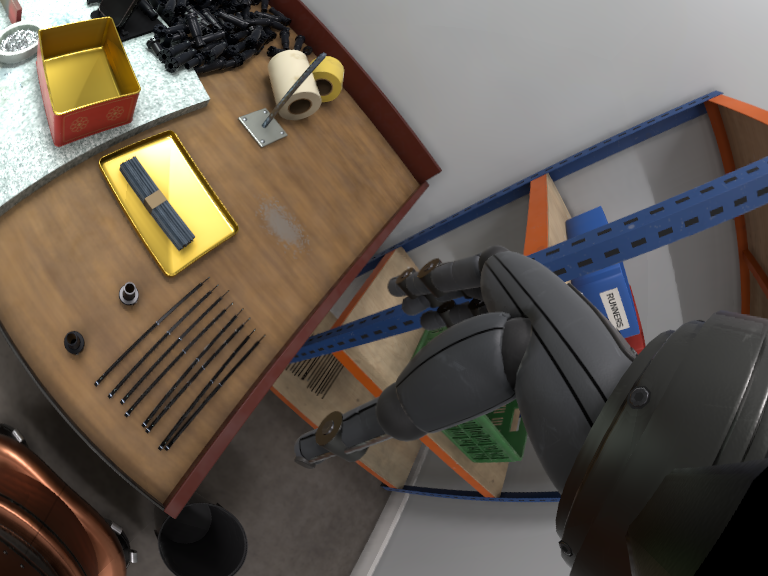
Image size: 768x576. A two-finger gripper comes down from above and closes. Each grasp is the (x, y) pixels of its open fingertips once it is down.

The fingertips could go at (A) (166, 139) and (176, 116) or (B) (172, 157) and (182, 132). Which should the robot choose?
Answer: B

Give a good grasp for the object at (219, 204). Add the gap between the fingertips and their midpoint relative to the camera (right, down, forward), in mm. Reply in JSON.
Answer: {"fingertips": [[177, 169], [211, 171]], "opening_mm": 50, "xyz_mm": [-260, -161, 392]}

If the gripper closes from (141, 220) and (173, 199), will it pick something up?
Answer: Yes

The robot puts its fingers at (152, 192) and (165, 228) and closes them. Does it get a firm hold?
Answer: No

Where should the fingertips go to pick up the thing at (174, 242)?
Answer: [[139, 213], [168, 195]]

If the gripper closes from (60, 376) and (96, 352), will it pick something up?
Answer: No

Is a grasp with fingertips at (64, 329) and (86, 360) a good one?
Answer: Yes

